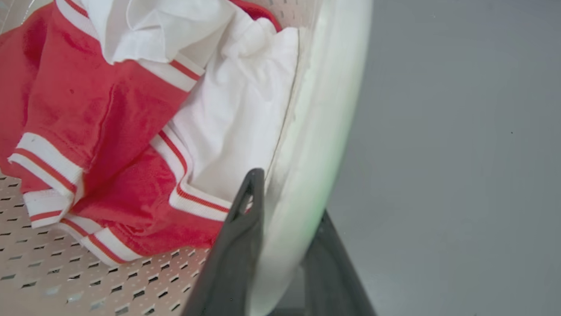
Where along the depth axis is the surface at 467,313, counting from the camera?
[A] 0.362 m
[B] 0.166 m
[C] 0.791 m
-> [A]
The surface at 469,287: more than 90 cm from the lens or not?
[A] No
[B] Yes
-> [A]
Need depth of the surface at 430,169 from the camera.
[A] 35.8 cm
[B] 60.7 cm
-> [A]
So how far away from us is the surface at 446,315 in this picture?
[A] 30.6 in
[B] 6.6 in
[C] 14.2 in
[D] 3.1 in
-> [C]
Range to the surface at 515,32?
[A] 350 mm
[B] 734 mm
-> [A]
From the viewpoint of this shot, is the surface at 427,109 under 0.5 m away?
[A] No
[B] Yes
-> [B]
